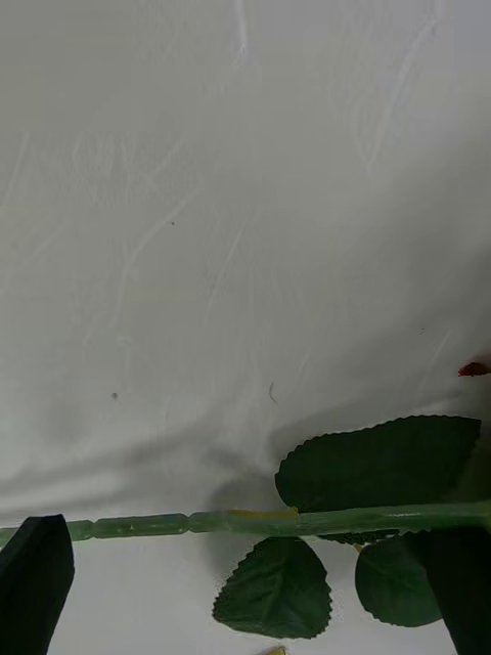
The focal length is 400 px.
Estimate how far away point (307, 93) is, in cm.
9.1
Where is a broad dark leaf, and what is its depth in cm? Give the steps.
Position in the image: (285, 587)
Edge pixels: (271, 538), (271, 636)
Size in the image = 636 - 538 = 98 px
True size ≈ 2.9 cm
Distance from the camera = focal length * true size / size in the image = 400 * 2.9 / 98 = 11.8 cm
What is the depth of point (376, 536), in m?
0.108
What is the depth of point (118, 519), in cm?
13.5
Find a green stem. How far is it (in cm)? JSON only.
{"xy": [442, 515], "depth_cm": 9.3}
